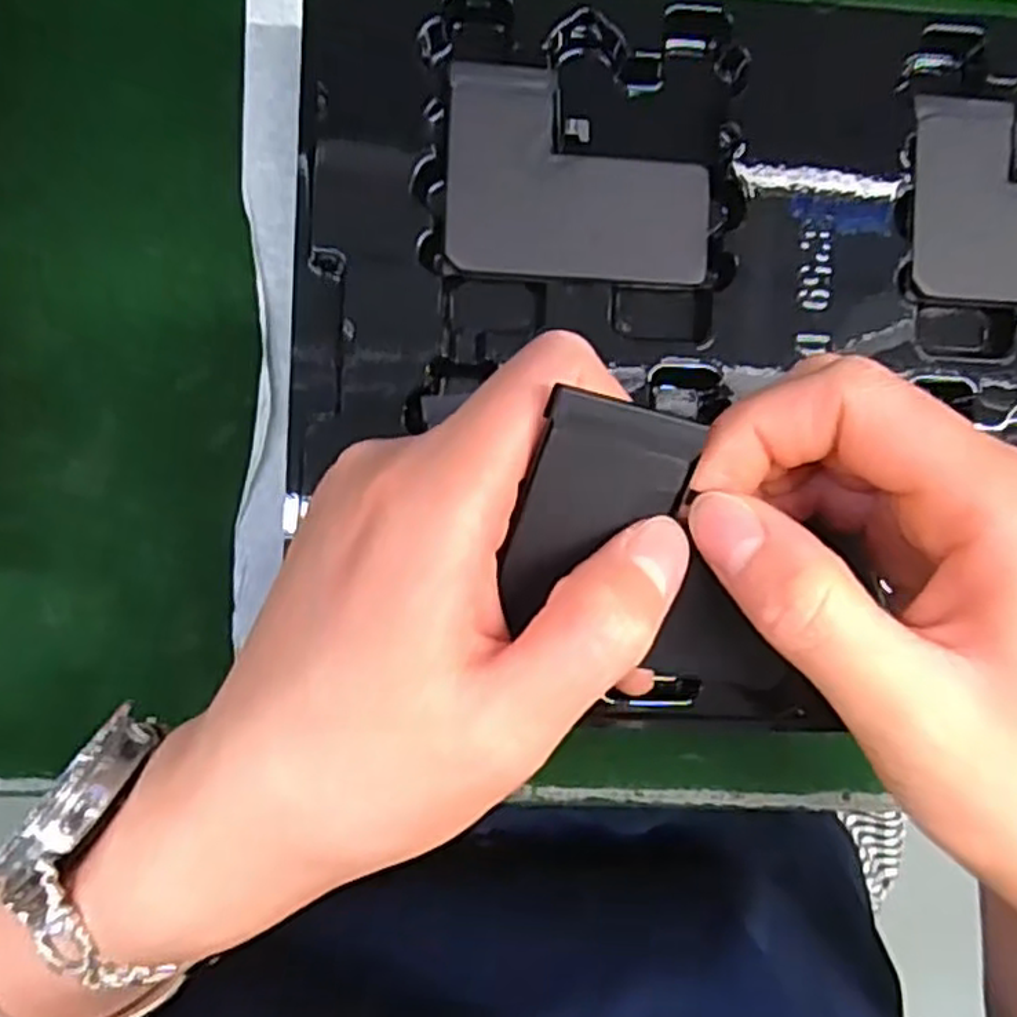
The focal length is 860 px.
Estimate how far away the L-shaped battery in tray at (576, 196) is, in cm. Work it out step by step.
Edge pixels: (445, 180), (710, 180)
True span: about 7.7 cm
Span in the image = 710 - 445 = 265 px
Depth = focal length * true span / span in the image = 860 * 7.7 / 265 = 25.0 cm
